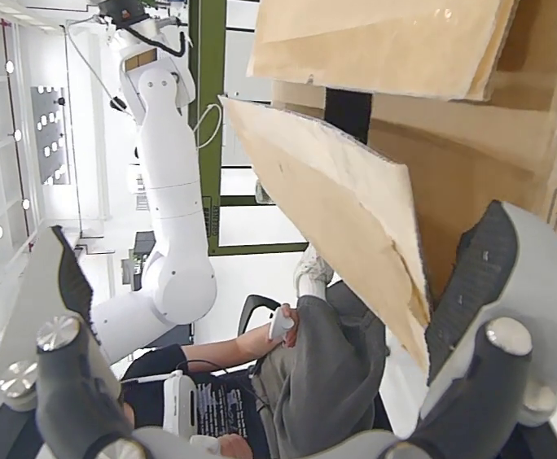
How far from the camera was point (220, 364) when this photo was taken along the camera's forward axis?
41.32 inches

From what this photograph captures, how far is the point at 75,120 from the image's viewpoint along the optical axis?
6299 mm

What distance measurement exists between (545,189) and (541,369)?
0.067 metres

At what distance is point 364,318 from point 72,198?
709.9 cm

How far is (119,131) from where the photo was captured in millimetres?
6331

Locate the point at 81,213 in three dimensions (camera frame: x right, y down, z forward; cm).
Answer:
(-348.0, -27.2, 671.9)

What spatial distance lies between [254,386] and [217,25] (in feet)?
2.810

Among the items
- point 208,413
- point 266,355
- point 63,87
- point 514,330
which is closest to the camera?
point 514,330

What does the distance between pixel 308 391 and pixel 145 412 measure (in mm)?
398

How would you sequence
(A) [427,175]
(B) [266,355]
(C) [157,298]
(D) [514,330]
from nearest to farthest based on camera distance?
1. (D) [514,330]
2. (A) [427,175]
3. (C) [157,298]
4. (B) [266,355]

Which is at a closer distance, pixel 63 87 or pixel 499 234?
pixel 499 234

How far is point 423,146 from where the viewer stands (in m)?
0.171

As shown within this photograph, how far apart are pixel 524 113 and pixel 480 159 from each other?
23 millimetres

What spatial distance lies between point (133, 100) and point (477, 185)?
51.6 cm

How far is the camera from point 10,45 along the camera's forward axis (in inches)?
245.22

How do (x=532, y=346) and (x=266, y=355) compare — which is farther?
(x=266, y=355)

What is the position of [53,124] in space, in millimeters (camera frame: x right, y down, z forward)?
(-3891, -1784, 6463)

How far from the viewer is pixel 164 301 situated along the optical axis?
59.8 centimetres

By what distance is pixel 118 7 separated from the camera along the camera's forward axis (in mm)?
493

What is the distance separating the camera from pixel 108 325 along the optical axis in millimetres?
596

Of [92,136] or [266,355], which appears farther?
[92,136]

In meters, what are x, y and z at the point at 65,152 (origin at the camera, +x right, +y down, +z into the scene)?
(-3.725, -1.326, 6.590)

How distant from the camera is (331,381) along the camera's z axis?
2.205ft
